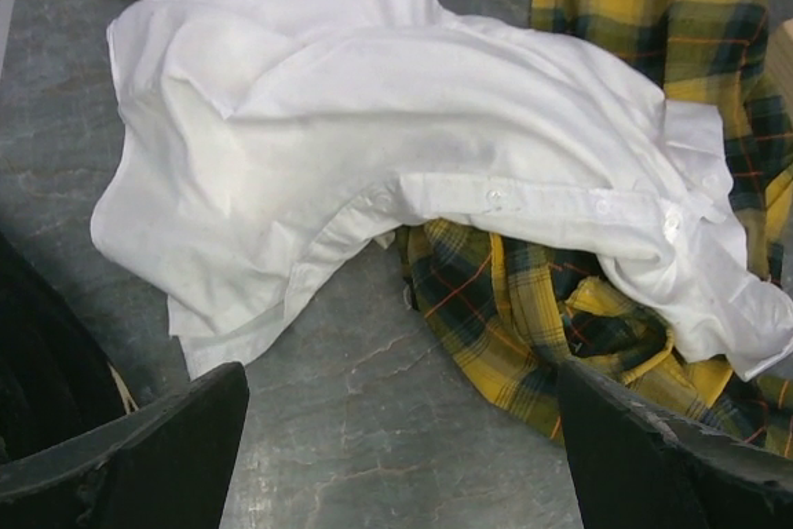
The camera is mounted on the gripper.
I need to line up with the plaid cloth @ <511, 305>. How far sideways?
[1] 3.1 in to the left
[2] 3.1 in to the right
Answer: [2] 3.1 in to the right
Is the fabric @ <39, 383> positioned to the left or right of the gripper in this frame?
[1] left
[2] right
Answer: [1] left
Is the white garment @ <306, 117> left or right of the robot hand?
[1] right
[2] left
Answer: [2] left
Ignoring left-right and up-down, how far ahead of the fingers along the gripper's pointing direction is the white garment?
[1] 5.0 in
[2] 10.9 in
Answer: [2] 10.9 in
